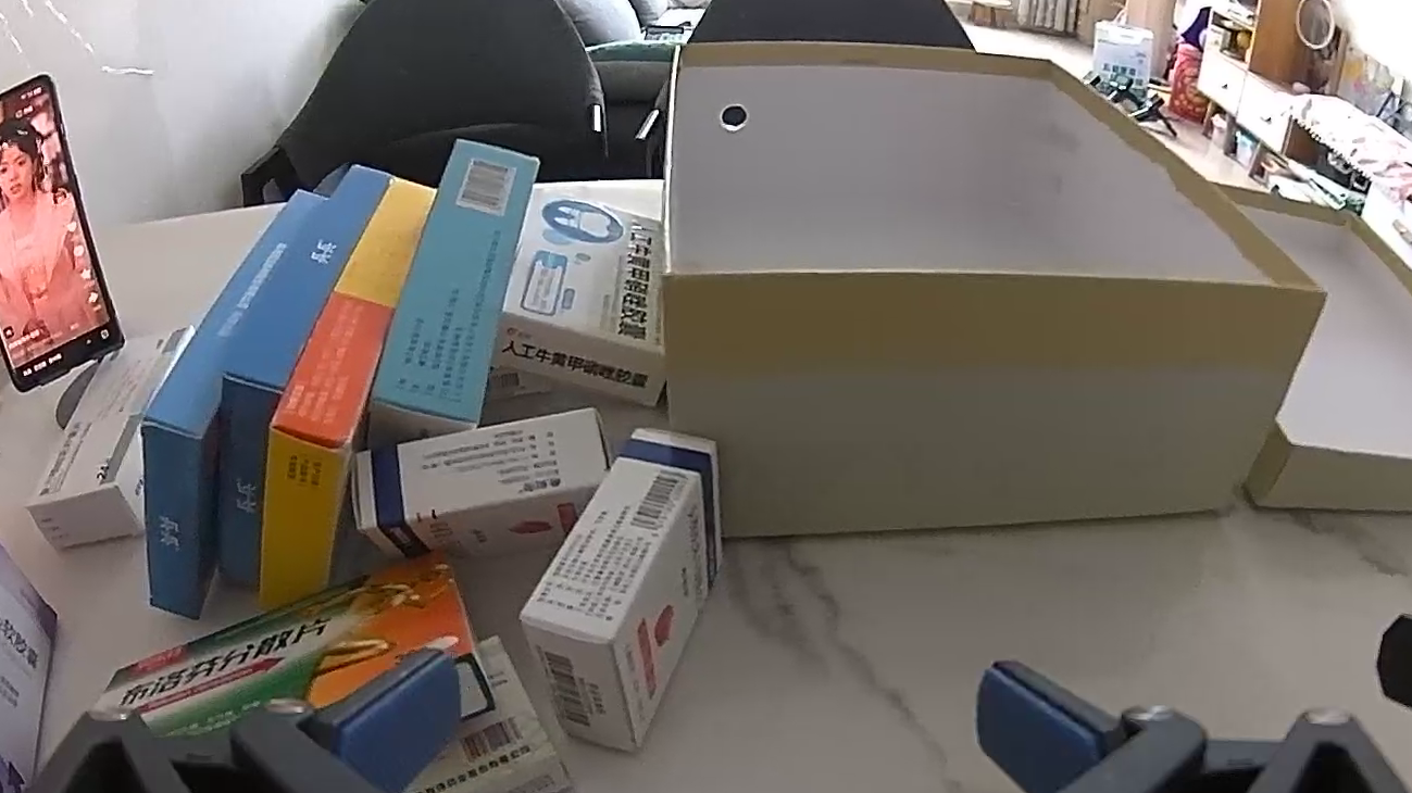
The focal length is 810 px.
longest extent of the white box at (607, 621) ... 101 millimetres.
depth reading for the white box at (607, 621) ... 212 millimetres.
